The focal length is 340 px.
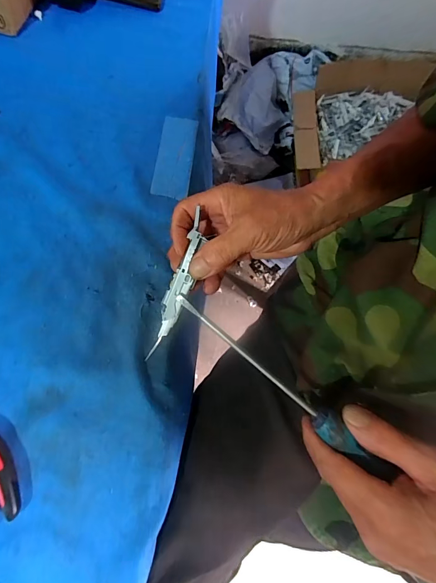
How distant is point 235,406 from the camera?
363mm

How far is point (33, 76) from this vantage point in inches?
15.27

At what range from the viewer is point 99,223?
0.34m

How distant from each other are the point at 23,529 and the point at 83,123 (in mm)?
403

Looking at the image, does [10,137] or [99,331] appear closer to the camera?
[99,331]

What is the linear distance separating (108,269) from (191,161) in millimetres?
157

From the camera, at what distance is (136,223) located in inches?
13.60

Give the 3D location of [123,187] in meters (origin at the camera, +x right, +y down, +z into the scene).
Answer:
(-0.108, -0.120, 0.358)

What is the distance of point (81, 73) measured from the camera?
396 millimetres

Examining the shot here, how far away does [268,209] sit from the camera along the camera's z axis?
0.28 meters

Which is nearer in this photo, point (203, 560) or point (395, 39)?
point (203, 560)

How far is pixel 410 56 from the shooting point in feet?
3.11

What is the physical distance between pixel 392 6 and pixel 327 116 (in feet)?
0.95

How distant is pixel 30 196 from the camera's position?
346 millimetres

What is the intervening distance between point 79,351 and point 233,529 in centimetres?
19.8

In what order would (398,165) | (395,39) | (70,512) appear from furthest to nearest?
(395,39) > (398,165) > (70,512)

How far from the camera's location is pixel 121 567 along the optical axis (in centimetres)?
27.5

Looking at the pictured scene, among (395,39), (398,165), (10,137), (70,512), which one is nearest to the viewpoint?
(70,512)

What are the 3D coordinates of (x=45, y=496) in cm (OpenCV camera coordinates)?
(-14.0, 15.9, 27.9)

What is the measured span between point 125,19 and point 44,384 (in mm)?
481

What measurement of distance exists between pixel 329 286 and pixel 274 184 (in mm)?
765

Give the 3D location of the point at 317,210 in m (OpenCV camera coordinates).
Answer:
(0.083, -0.074, 0.295)

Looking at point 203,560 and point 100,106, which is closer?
point 203,560
